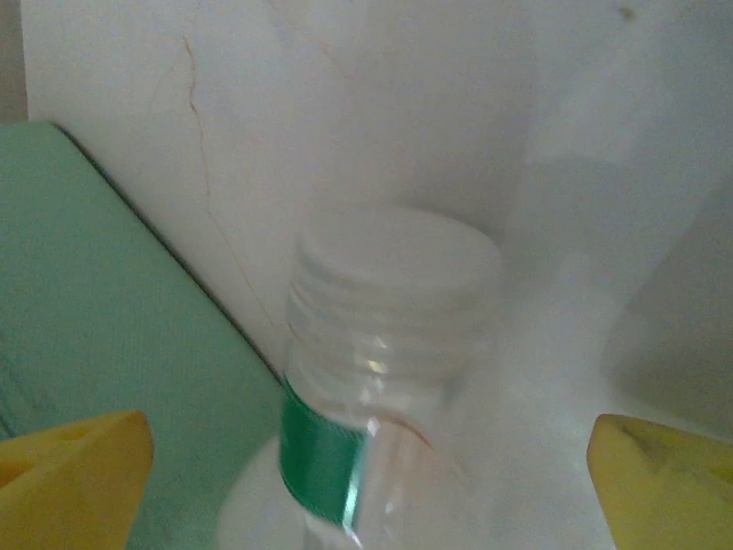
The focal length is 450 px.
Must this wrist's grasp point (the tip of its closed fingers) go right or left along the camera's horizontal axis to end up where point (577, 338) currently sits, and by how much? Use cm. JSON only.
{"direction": "right", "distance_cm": 4.6}

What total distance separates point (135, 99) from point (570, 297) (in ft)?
0.545

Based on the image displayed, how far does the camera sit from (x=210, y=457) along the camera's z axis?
0.472 ft

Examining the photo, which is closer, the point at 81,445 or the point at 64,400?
the point at 81,445

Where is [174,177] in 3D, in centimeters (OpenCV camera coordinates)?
(-7.2, -3.7, 17.1)

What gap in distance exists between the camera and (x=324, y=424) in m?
0.083

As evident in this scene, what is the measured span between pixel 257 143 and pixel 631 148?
3.99 inches

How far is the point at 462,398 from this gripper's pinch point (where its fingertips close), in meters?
0.040

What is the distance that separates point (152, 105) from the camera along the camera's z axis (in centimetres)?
16.4

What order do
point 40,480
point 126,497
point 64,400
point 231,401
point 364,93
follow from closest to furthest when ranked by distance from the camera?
point 40,480 → point 126,497 → point 364,93 → point 64,400 → point 231,401

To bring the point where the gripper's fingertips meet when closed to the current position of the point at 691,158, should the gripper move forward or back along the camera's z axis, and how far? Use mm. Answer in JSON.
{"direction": "back", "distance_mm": 17}

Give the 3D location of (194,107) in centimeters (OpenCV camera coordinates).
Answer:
(-5.7, -5.6, 15.0)

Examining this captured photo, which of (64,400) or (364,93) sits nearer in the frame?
(364,93)

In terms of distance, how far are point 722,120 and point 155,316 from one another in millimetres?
165

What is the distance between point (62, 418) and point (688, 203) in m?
0.161

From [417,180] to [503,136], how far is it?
23 millimetres

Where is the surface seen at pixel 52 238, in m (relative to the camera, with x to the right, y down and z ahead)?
(-0.114, -0.013, 0.163)

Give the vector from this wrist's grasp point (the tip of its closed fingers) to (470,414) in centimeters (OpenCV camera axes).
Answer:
(2.8, 0.5, 3.1)

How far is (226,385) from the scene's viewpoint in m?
0.159

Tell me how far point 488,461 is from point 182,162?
0.472ft

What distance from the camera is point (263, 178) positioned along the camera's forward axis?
14.2 centimetres

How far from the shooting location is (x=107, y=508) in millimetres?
81

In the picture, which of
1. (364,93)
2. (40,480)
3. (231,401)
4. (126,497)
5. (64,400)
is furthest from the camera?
(231,401)

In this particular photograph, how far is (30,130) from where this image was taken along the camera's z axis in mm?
200

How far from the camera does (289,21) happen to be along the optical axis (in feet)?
0.381

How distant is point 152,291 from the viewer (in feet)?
0.551

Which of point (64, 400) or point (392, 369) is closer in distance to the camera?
point (392, 369)
